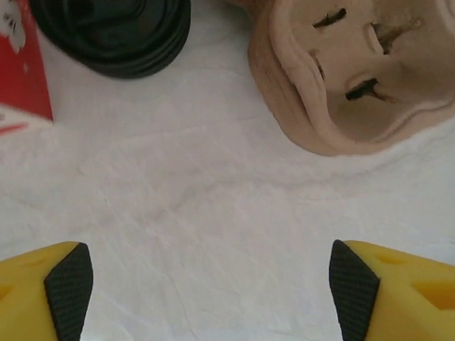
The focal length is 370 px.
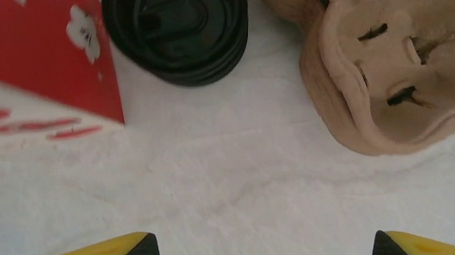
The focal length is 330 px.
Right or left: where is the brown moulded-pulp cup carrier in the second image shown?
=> right
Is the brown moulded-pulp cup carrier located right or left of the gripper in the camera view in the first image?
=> right
